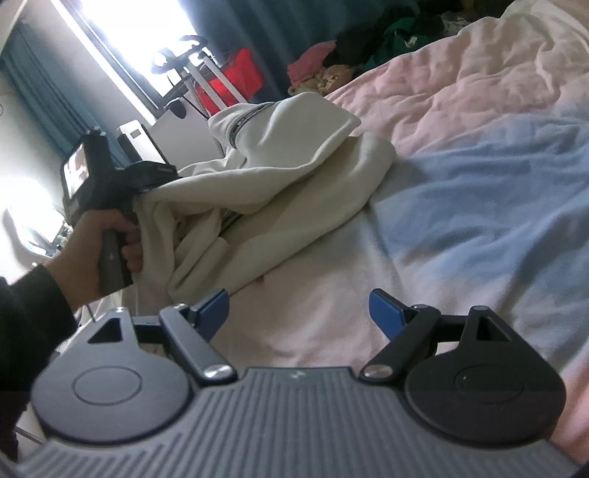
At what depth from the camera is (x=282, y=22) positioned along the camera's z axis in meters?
1.166

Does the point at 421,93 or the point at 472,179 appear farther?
the point at 421,93

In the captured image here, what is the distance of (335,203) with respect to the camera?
25.3 centimetres

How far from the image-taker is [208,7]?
107.6cm

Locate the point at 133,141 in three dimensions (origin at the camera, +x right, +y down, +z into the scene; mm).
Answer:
(-684, -368, 934)

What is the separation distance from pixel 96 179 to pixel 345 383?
0.942 feet

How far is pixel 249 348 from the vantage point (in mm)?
211

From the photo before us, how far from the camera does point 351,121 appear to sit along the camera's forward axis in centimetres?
28.1

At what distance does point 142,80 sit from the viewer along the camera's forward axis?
149.0 centimetres

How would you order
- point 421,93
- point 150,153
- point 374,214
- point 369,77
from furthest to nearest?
1. point 150,153
2. point 369,77
3. point 421,93
4. point 374,214

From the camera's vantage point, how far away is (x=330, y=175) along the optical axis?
0.887 feet

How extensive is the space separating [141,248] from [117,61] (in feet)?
6.561

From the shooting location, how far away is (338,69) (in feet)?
3.295

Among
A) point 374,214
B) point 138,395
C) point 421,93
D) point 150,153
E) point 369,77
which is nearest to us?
point 138,395

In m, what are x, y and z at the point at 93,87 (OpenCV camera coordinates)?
(-1.537, -1.073, 1.390)

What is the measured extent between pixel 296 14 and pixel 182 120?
3.344 feet

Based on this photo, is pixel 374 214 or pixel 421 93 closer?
pixel 374 214

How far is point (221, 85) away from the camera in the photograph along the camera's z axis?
1063 millimetres

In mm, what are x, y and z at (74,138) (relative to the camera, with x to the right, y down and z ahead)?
(-1785, -734, 1524)

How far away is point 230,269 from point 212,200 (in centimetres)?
7.1

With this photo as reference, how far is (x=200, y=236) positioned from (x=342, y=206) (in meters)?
0.144

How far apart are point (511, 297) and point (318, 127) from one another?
256mm

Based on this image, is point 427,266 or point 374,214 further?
point 374,214
